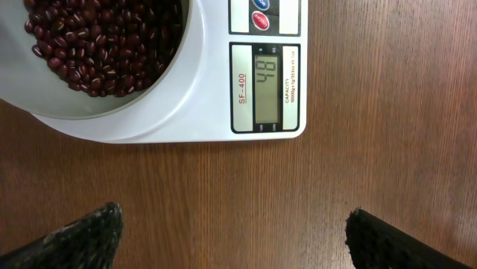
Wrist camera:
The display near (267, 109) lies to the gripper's right.
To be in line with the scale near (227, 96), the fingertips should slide 0.8 cm left.
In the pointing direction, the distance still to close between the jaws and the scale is 10.8 cm.
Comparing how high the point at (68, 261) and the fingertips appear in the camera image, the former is lower.
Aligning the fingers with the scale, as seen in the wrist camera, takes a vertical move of 1.7 cm up.
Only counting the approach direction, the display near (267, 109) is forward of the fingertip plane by 11.0 cm.
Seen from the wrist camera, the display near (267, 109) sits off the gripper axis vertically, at 0.6 cm up.
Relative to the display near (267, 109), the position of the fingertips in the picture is lower.
